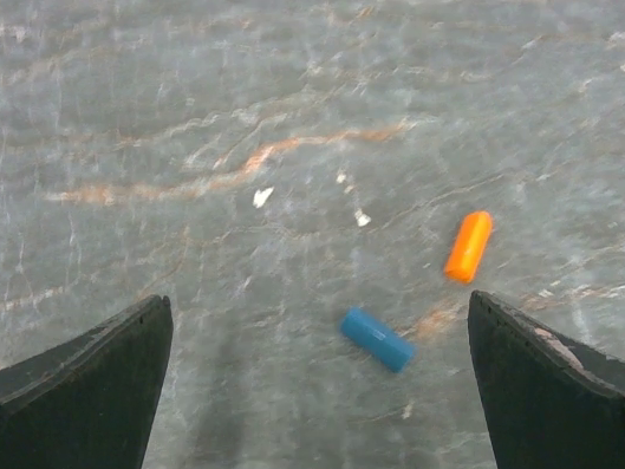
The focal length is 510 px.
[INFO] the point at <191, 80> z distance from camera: 10.7 inches
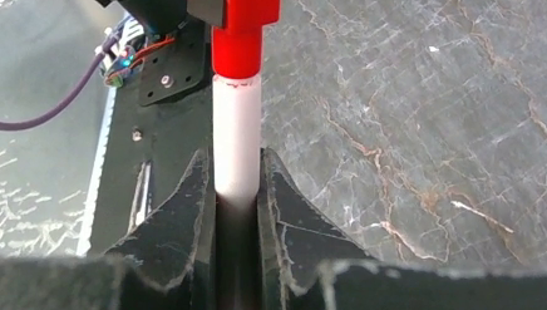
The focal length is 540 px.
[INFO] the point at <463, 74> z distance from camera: 13.2 inches
